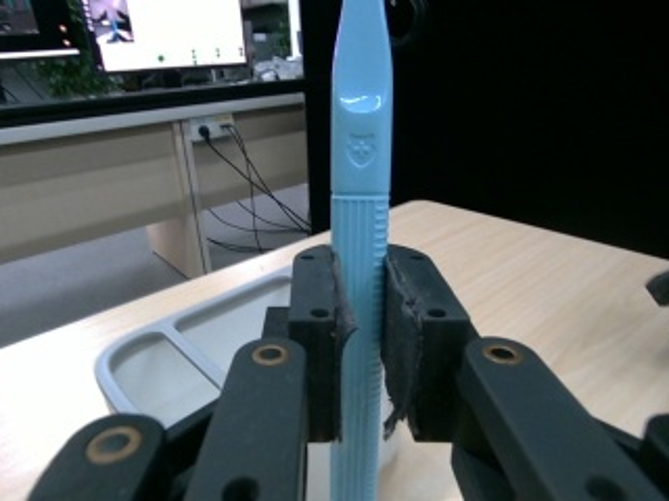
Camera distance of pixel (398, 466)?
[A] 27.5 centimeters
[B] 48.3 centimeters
[A] 27.5 centimeters
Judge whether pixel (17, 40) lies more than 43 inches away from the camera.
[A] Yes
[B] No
[A] Yes
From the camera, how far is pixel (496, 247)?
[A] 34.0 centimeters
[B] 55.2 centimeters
[B] 55.2 centimeters
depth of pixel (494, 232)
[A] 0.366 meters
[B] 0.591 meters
[B] 0.591 meters
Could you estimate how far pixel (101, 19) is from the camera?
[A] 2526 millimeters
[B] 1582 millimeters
[B] 1582 millimeters
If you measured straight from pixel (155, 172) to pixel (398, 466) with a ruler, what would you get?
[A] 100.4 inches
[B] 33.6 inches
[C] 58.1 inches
[C] 58.1 inches
